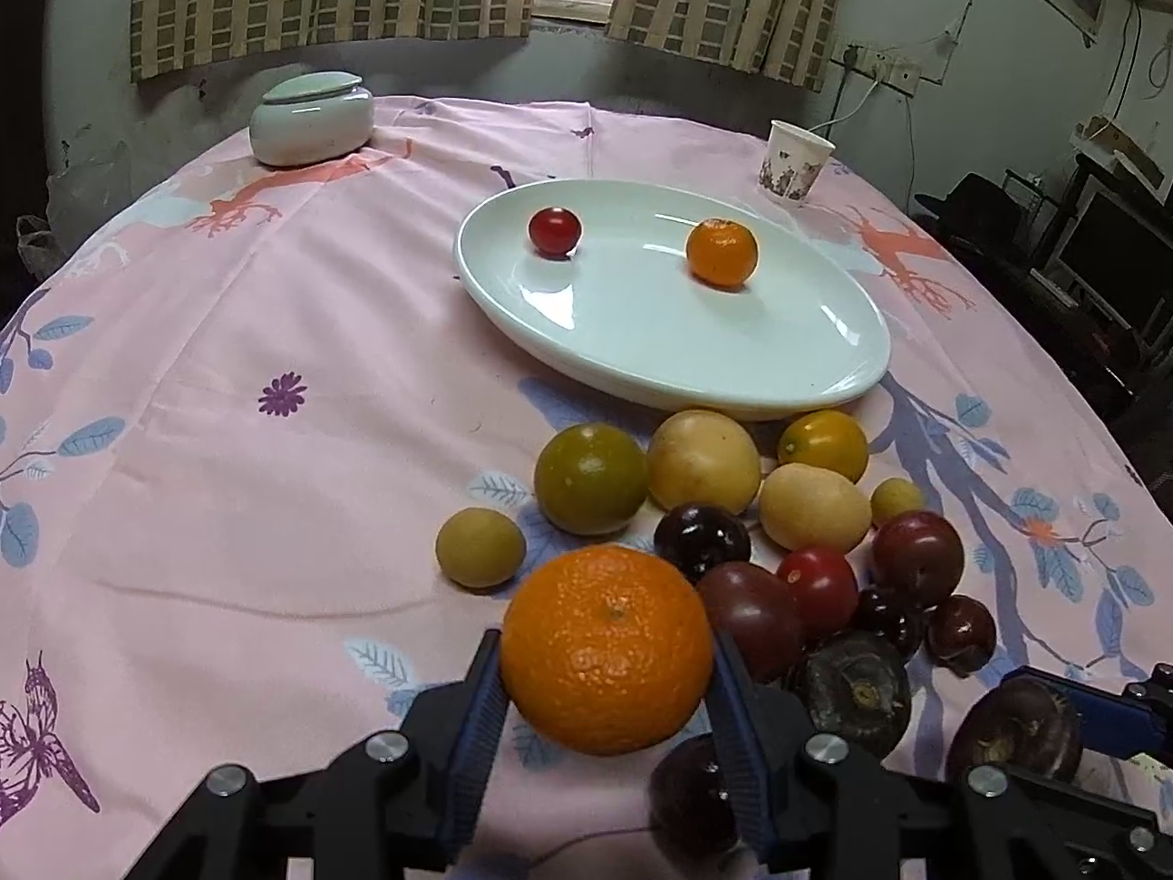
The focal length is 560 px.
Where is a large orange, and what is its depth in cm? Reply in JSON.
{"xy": [606, 659], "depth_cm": 9.9}
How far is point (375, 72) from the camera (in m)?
0.858
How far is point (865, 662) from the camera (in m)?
0.160
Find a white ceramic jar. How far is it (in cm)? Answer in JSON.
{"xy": [315, 114], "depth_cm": 39.0}
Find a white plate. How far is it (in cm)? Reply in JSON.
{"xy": [616, 315], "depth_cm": 29.2}
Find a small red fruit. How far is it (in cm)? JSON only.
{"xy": [557, 229], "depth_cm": 30.8}
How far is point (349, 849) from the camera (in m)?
0.054
